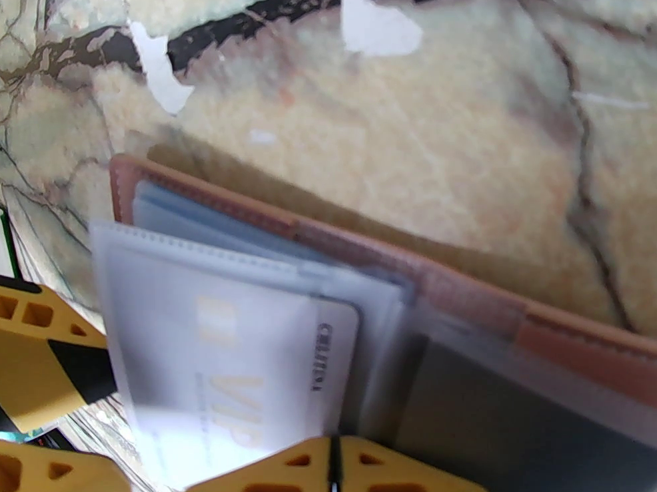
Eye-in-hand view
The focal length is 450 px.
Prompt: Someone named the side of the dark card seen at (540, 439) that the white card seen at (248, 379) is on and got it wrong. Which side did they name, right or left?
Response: Right.

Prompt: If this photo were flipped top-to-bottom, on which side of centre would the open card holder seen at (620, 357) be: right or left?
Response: Right.

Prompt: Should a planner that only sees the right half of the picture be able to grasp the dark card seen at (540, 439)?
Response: Yes.

